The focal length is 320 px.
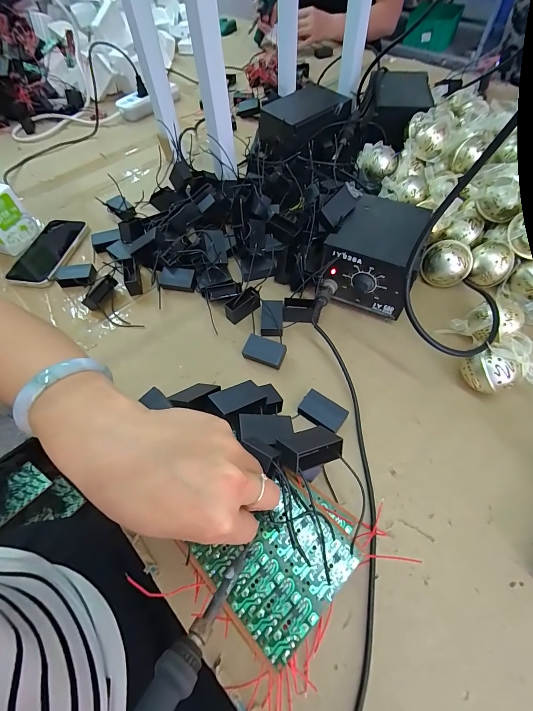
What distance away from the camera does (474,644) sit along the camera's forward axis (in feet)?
0.839

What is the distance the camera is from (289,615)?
22.3 cm

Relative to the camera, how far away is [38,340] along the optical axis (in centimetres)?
26.0

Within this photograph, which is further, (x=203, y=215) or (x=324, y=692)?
(x=203, y=215)

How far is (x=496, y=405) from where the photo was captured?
0.357 meters

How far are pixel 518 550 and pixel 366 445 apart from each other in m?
0.153

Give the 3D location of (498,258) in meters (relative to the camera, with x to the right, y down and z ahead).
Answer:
(0.299, -0.126, 0.413)

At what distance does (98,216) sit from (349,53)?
1.882 ft

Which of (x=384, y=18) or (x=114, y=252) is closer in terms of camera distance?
(x=114, y=252)

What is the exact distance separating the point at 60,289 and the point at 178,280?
18.1 cm

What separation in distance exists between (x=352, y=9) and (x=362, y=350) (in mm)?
625

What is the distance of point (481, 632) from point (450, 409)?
0.192 m

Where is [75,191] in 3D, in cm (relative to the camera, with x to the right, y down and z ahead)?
(-36.8, -31.7, 62.2)

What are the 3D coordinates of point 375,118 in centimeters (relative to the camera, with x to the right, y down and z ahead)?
(20.6, -44.7, 60.1)

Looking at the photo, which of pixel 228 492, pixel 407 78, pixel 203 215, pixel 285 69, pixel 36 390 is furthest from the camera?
pixel 285 69

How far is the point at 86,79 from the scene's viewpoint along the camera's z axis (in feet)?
2.513

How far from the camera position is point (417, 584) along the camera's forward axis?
0.914 ft

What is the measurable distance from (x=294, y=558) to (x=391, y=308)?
0.985ft

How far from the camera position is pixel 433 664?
0.822 ft

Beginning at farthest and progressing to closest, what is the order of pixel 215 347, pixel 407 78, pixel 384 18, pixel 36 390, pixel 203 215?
pixel 384 18, pixel 407 78, pixel 203 215, pixel 215 347, pixel 36 390

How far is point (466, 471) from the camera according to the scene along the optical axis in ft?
1.065

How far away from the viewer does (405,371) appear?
38.7 cm

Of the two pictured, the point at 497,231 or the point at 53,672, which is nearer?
the point at 53,672
